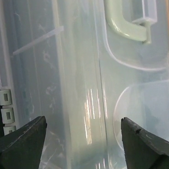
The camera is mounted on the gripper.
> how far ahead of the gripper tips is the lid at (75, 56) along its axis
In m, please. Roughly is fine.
0.03
